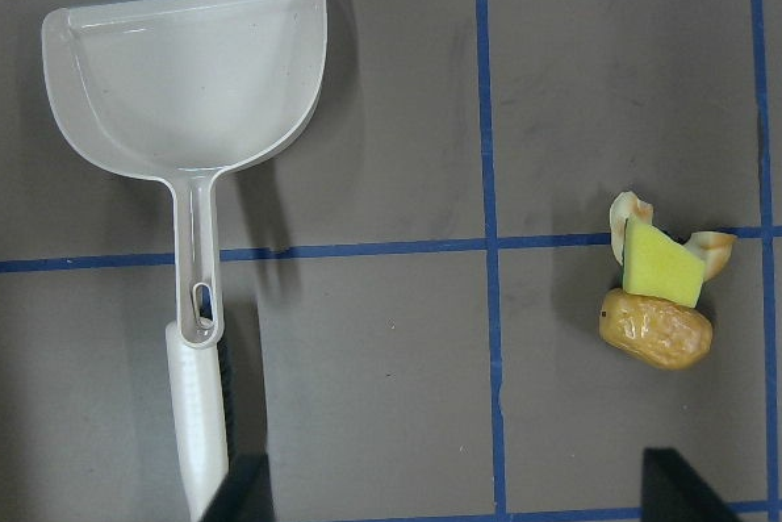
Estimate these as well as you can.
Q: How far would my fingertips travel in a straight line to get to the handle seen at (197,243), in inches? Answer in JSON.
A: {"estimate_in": 13.2}
